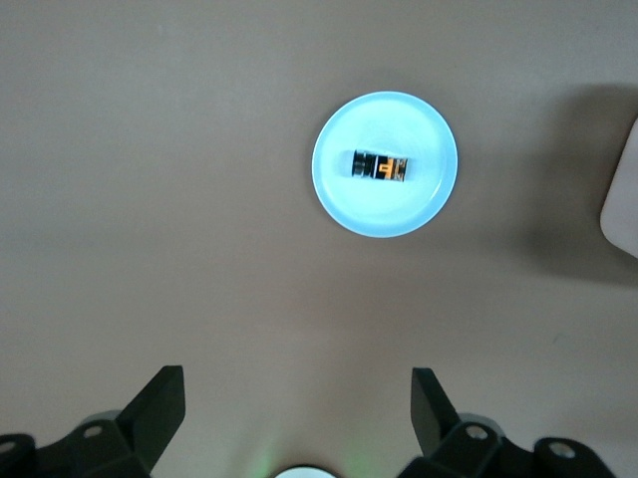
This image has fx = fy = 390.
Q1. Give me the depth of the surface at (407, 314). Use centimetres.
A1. I'd estimate 57.8 centimetres.

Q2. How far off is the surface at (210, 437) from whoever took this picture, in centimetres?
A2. About 66.9 centimetres from the camera.

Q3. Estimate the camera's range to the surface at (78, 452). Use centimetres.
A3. 9.6 centimetres from the camera.

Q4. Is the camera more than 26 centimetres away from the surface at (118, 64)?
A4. Yes

